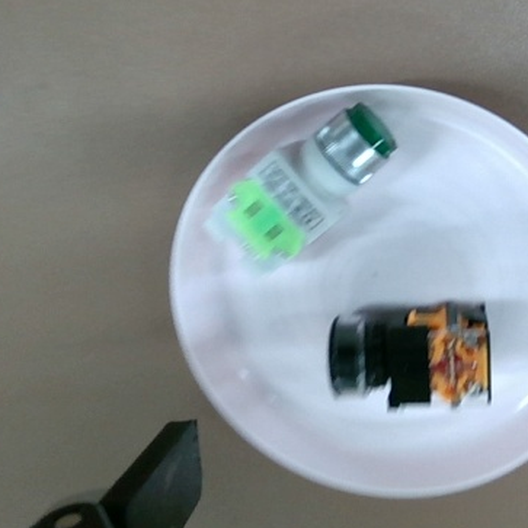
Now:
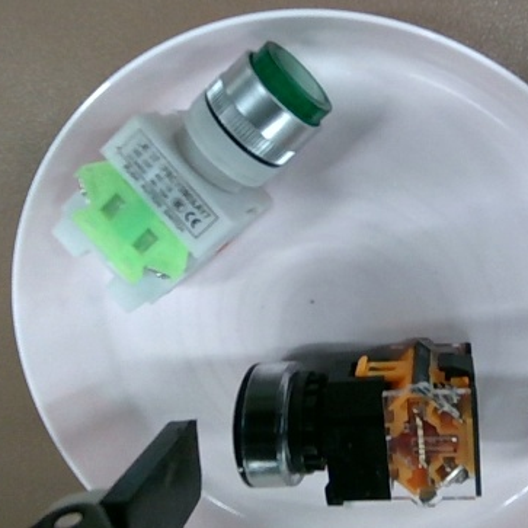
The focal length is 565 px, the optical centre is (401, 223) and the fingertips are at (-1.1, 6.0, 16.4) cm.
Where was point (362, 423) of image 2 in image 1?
[414, 352]
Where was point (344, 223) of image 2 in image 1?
[399, 220]
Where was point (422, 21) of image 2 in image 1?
[457, 85]
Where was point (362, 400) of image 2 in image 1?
[413, 340]
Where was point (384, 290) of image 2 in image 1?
[426, 266]
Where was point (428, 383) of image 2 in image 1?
[457, 327]
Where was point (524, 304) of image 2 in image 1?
[521, 278]
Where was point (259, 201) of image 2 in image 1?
[343, 205]
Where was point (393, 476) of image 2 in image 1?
[433, 388]
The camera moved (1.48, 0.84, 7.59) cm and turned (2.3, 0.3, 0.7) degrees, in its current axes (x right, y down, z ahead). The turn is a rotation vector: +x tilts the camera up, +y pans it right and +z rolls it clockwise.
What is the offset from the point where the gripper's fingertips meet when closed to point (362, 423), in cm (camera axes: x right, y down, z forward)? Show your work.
Match in image 1: (414, 352)
Lens distortion: small
Without the rotation = (414, 352) rotated by (-2.3, -0.3, -0.7) degrees = (413, 376)
Disparity in x = 413 - 362 = 51 px
Pixels from centre = 413 - 401 = 12 px
Depth = (focal length * move right - pixels from centre * move ahead) / disparity = (565 * 1.48 - 12 * 7.59) / 51 = (836.2 - 91.08) / 51 = 745.12 / 51 = 14.6 cm
Right of the camera = (x - centre x) * depth / focal length = (362 - 401) * 14.6 / 565 = -1.0 cm
Down from the camera = (y - centre y) * depth / focal length = (423 - 223) * 14.6 / 565 = 5.2 cm
Offset = (right, down, depth) - fingertips = (-1.0, 5.2, 14.6) - (-1.1, 6.0, 16.4) = (0.1, -0.8, -1.8) cm
Between the fingers? yes
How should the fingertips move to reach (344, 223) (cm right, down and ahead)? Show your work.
Match in image 1: (399, 220)
Lens distortion: small
Without the rotation = (399, 220) rotated by (-2.3, -0.3, -0.7) degrees = (396, 243)
Disparity in x = 396 - 344 = 52 px
Pixels from centre = 396 - 401 = -5 px
Depth = (focal length * move right - pixels from centre * move ahead) / disparity = (565 * 1.48 - (-5) * 7.59) / 52 = (836.2 - (-37.95)) / 52 = 874.15 / 52 = 16.8 cm
Right of the camera = (x - centre x) * depth / focal length = (344 - 401) * 16.8 / 565 = -1.7 cm
Down from the camera = (y - centre y) * depth / focal length = (223 - 223) * 16.8 / 565 = 0.0 cm
Offset = (right, down, depth) - fingertips = (-1.7, 0.0, 16.8) - (-1.1, 6.0, 16.4) = (-0.6, -6.0, 0.4) cm
Between the fingers? no
